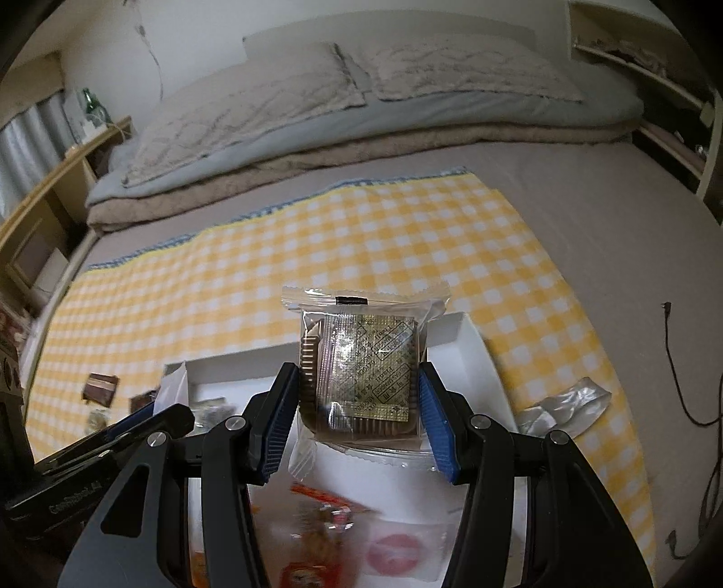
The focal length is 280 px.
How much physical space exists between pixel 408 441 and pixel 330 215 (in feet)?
1.162

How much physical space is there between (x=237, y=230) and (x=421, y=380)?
0.423m

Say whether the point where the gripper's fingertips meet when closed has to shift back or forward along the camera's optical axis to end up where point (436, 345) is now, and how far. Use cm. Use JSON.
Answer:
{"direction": "forward", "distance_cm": 12.7}

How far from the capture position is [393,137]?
1.782 ft

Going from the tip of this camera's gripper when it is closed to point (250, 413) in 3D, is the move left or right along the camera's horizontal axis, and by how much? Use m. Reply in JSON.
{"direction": "left", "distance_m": 0.036}

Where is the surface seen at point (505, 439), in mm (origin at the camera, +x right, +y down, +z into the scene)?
(43, 40, 63)

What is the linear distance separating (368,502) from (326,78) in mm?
808

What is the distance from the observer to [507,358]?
0.779 feet

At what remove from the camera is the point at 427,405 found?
0.097 meters

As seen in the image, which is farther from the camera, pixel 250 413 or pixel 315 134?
pixel 315 134

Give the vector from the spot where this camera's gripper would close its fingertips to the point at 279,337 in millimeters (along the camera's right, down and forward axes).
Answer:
(-85, 9, 168)

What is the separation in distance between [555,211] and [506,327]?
0.913 ft

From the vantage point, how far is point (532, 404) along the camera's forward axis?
0.202 m

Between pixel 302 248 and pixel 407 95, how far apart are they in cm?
46.4

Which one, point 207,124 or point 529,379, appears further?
point 207,124

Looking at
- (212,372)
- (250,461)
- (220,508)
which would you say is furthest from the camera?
(212,372)

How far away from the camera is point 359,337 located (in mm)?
112

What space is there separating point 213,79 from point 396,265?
0.844 meters

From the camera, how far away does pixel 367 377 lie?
107mm

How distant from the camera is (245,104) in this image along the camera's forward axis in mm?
545

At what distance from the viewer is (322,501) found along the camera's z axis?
0.177 meters

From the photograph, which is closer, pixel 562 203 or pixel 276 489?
pixel 276 489

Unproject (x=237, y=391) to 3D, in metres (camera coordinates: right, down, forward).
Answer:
(-0.123, 0.099, 0.261)

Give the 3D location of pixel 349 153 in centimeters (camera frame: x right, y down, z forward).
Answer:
(-1.3, -31.5, 55.8)

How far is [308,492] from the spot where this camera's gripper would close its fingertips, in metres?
0.139

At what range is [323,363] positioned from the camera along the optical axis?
111 mm

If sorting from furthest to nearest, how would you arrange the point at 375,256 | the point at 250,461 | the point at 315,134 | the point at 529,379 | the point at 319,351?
the point at 315,134 → the point at 375,256 → the point at 529,379 → the point at 319,351 → the point at 250,461
